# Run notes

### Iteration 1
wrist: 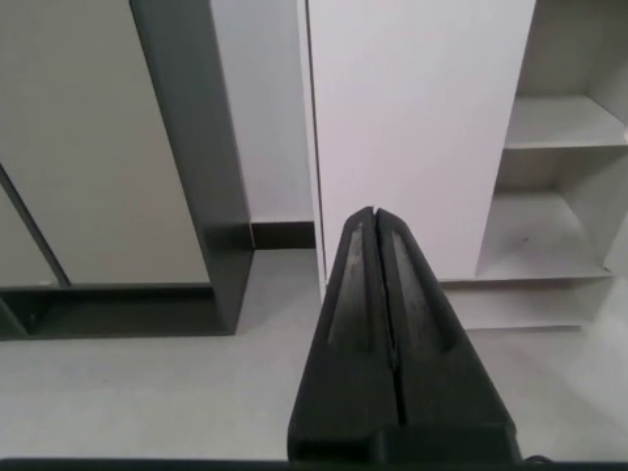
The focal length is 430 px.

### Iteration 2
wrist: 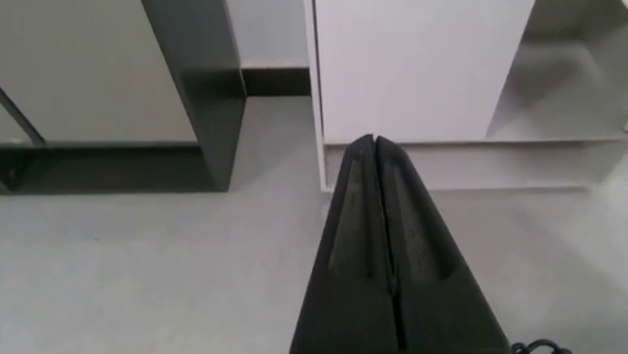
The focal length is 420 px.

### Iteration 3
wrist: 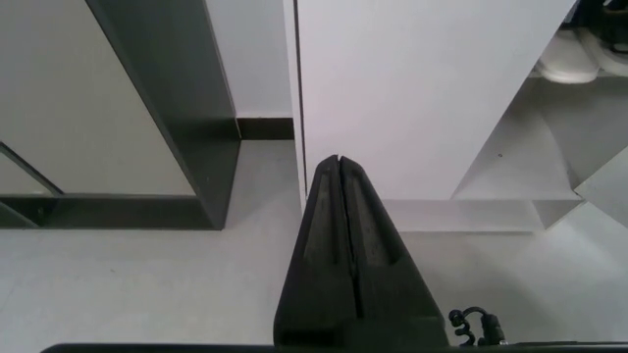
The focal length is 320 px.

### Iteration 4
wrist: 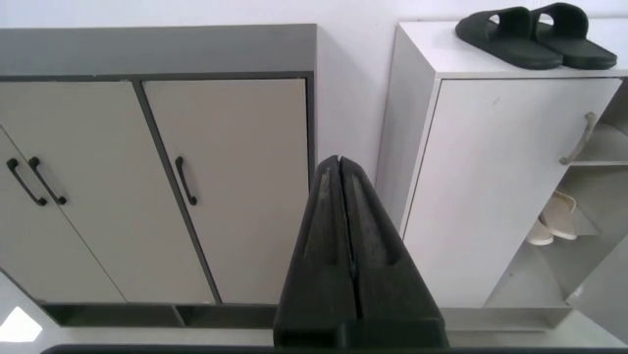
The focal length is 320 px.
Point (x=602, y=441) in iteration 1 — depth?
It's about 573 millimetres away.
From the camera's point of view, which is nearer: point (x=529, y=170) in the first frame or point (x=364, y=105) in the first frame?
It's point (x=364, y=105) in the first frame.
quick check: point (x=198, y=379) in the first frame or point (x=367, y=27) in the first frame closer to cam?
Point (x=367, y=27) in the first frame.
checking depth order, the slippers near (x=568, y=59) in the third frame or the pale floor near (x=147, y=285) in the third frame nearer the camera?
It's the slippers.
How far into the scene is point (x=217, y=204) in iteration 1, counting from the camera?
713 millimetres, roughly.
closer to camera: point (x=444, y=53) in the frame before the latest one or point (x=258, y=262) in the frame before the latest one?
point (x=444, y=53) in the frame before the latest one
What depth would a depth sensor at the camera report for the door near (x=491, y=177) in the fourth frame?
532 millimetres or so.
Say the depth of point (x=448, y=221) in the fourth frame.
I'd say 598 millimetres.
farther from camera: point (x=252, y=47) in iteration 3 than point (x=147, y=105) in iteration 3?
yes
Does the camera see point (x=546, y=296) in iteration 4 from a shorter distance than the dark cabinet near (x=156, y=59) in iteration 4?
no
